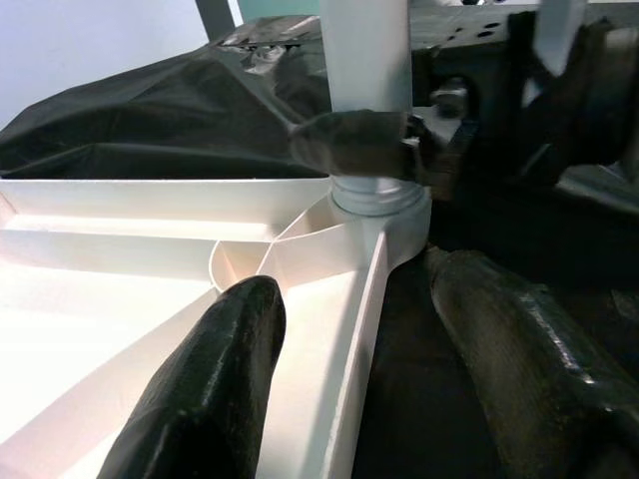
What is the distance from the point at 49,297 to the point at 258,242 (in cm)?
15.8

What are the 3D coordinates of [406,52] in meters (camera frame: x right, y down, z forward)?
(0.031, -0.071, 0.152)

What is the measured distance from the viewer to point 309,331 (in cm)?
19.1

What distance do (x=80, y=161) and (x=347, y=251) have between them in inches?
11.00

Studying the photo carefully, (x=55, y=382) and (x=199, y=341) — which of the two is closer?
(x=199, y=341)

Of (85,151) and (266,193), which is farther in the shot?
(85,151)

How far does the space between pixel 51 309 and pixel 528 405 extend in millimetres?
272

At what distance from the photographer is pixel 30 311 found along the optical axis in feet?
0.822

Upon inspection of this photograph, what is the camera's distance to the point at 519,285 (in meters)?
0.073

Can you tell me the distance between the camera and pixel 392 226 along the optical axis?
0.656 feet

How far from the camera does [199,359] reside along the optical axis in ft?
0.207

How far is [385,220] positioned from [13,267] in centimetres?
27.1

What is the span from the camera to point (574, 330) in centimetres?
6.3

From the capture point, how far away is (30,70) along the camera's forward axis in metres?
0.523

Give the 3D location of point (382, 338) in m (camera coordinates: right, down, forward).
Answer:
(0.028, 0.047, 0.193)

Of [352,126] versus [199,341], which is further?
[352,126]

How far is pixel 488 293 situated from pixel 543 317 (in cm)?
1.2

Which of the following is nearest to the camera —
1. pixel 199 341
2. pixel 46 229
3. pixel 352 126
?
pixel 199 341

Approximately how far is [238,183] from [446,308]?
0.173 m

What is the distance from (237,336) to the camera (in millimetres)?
69

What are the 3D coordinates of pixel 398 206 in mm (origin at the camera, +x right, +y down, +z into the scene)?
(36, -16, 196)

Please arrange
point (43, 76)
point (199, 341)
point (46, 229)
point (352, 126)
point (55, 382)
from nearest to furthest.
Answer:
point (199, 341) → point (352, 126) → point (55, 382) → point (46, 229) → point (43, 76)

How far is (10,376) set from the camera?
0.723 ft
